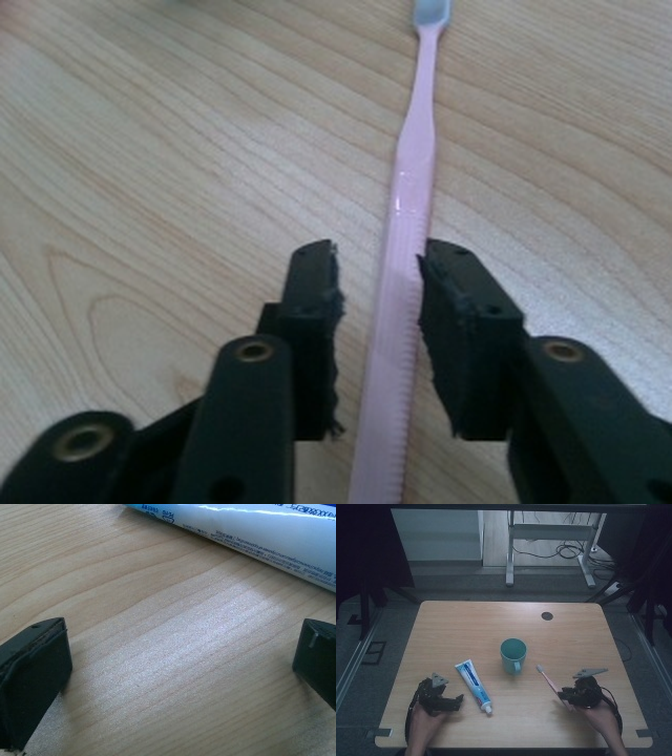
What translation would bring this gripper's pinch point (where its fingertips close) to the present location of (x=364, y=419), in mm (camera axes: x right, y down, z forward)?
(-2, 35, 8)

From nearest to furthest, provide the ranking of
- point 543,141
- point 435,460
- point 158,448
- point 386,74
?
point 158,448 → point 435,460 → point 543,141 → point 386,74

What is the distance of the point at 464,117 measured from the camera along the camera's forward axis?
0.149 metres

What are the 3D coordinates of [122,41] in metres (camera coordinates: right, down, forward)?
(-0.091, -0.090, 0.194)

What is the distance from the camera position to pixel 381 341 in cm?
12.2

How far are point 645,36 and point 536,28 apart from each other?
3.4 cm

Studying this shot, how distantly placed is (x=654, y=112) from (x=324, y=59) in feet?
0.360

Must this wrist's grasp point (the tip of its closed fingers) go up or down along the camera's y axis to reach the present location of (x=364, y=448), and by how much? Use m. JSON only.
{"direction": "down", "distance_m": 0.042}

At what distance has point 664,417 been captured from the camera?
0.358 feet

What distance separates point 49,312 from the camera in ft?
0.499

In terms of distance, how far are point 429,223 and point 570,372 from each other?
7.7 centimetres

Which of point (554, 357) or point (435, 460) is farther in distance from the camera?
point (435, 460)

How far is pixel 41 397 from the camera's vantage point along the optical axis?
5.57 inches

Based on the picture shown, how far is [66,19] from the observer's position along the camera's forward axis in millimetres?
207

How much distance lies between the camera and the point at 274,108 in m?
0.165

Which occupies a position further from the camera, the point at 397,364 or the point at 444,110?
the point at 444,110

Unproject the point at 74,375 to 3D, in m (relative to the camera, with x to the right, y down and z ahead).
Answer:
(-0.082, 0.039, 0.142)

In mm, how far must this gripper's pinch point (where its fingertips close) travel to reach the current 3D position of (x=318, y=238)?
37

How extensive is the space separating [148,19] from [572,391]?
0.212 metres

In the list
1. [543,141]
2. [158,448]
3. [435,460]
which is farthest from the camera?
[543,141]

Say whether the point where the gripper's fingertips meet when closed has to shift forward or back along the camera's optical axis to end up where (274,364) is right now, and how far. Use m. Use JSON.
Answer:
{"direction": "back", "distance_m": 0.044}

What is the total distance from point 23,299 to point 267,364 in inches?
5.15

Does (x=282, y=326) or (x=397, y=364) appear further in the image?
(x=397, y=364)

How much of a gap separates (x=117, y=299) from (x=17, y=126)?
9.7cm

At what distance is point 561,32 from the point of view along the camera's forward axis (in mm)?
154

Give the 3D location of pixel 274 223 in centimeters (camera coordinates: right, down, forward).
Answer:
(-2.0, -0.9, 14.8)

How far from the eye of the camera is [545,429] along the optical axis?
6.1 centimetres
